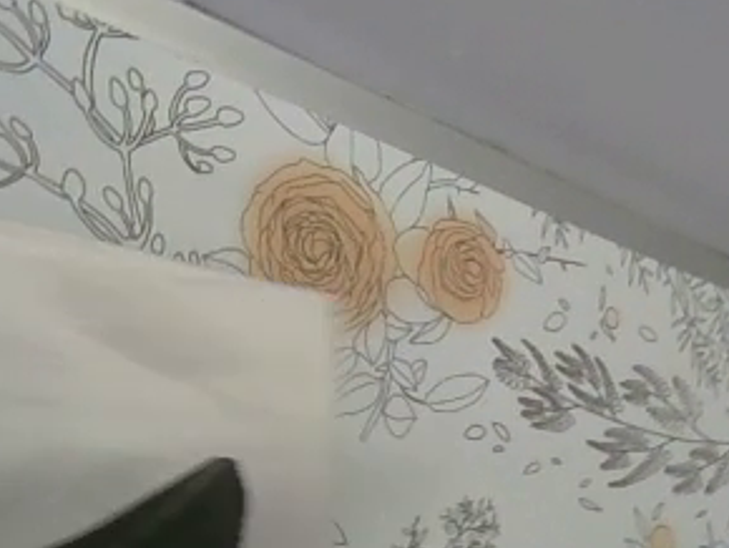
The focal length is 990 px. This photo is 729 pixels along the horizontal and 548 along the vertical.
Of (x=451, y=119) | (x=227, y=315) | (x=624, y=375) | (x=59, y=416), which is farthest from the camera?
(x=624, y=375)

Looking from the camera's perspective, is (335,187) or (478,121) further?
(478,121)

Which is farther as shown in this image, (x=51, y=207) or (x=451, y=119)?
(x=451, y=119)

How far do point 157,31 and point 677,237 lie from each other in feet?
0.574

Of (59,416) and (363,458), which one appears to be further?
(363,458)

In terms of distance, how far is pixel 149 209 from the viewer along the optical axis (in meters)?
0.203

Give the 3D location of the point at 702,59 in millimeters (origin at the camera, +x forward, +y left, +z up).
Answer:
(225, -79, 50)

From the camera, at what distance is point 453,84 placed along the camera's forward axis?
24.3 cm

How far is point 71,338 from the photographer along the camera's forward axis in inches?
7.42

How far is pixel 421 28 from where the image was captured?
0.737ft

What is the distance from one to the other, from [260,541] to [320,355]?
4.2 cm

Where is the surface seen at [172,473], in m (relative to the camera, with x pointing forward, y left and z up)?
(0.194, 0.036, -0.039)

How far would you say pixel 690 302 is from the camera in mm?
303

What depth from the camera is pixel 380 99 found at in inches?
9.56

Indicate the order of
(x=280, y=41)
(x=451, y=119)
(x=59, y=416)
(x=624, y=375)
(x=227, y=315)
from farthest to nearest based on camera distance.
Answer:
(x=624, y=375), (x=451, y=119), (x=280, y=41), (x=227, y=315), (x=59, y=416)

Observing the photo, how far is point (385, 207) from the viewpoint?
0.237 m

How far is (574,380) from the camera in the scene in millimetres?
266

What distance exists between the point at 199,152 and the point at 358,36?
1.81 inches

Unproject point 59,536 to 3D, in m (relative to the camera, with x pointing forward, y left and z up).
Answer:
(0.179, 0.053, -0.046)

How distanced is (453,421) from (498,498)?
2.4cm

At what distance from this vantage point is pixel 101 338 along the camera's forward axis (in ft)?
0.631

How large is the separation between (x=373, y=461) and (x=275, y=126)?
0.077 metres
